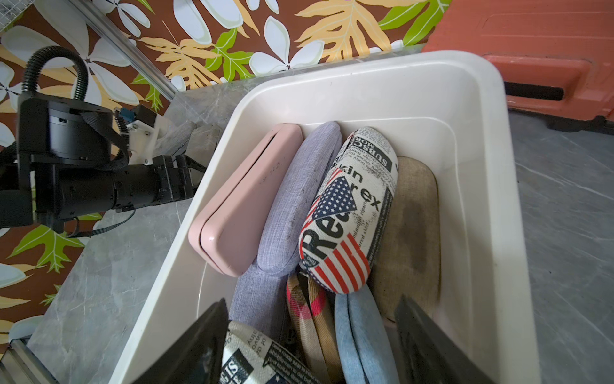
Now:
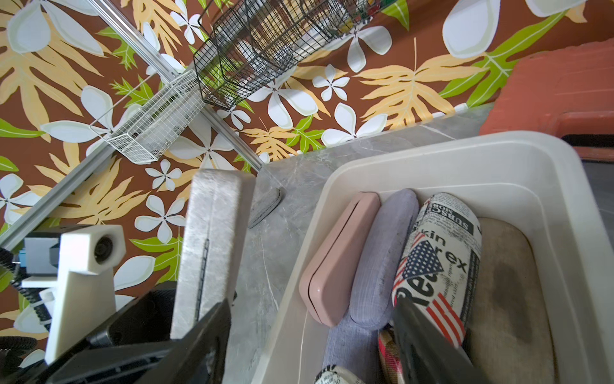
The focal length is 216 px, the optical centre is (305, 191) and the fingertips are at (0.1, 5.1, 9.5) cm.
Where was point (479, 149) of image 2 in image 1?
[410, 71]
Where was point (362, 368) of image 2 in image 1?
[268, 314]
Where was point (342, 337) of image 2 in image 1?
[250, 285]
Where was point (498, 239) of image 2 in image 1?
[412, 177]
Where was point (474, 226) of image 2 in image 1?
[392, 163]
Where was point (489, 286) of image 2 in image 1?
[397, 223]
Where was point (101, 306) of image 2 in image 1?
out of view
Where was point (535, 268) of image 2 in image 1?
[438, 206]
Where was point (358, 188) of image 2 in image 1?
[278, 117]
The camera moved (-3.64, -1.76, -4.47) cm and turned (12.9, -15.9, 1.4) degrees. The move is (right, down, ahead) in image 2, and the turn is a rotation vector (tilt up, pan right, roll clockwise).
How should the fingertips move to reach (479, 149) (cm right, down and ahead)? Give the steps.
Match in image 1: (410, 71)
Lens distortion: small, but non-square pixels can throw off triangulation
Estimated depth: about 20.5 cm
Right of the camera: about 16.6 cm
Down from the camera: about -3.7 cm
Offset = (right, down, depth) - fingertips = (16.6, -3.7, 20.5) - (0.1, 5.1, 9.5) = (16.5, -8.8, 11.0) cm
Would closing now pinch that exact spot? no
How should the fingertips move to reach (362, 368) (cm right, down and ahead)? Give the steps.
Match in image 1: (268, 314)
Lens distortion: small
With the camera's turn undone = (268, 314) rotated by (-12.9, 15.9, -1.4) degrees = (332, 388)
Parallax in x = 332 - 362 = -30 px
Pixels from centre = 332 - 305 = 27 px
Depth = (focal length * move right - pixels from centre * move ahead) / parallax = (216 * (-3.64) - 27 * (-4.47)) / (-30) = (-786.24 - (-120.69)) / (-30) = -665.55 / (-30) = 22.2 cm
Right of the camera: about 5.8 cm
Down from the camera: about 17.0 cm
Offset = (right, down, depth) - fingertips = (5.8, 17.0, 22.2) - (0.1, 5.1, 9.5) = (5.7, 11.9, 12.7) cm
Would closing now pinch that exact spot? no
